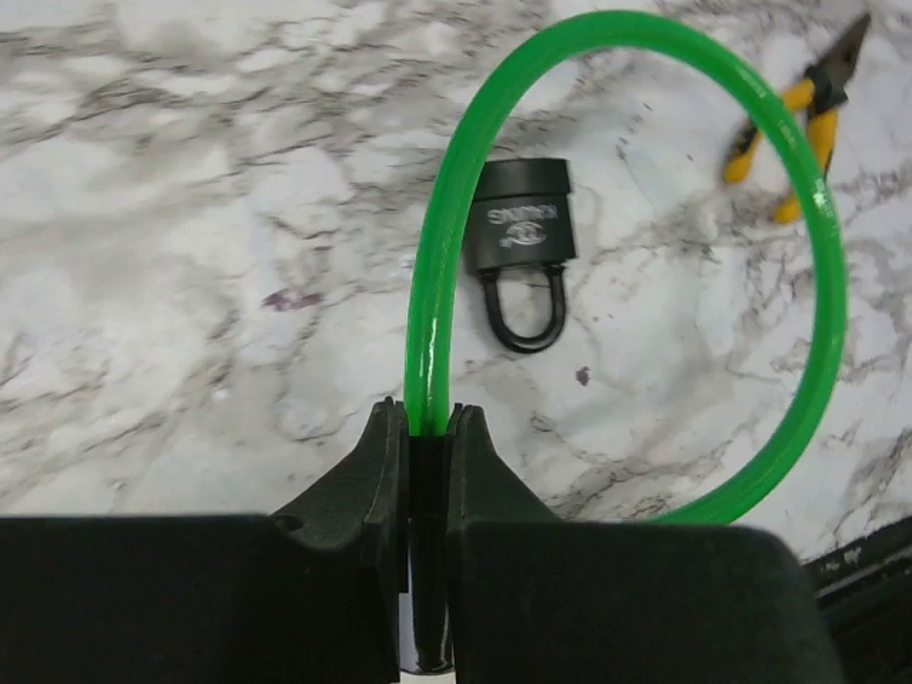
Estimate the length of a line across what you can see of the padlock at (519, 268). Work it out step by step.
True size: about 8.8 cm
Edge pixels: (514, 160), (524, 352)
Size in pixels = sqrt((524 - 514)^2 + (352 - 160)^2) = 192 px
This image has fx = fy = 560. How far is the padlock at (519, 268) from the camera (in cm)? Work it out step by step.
Depth = focal length * true size / size in pixels = 560 * 8.8 / 192 = 25.7 cm
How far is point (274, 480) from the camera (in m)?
0.241
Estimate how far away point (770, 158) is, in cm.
32.8
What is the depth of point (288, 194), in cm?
25.0
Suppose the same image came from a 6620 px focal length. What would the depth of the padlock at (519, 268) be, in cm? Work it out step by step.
Depth = focal length * true size / size in pixels = 6620 * 8.8 / 192 = 303.4 cm
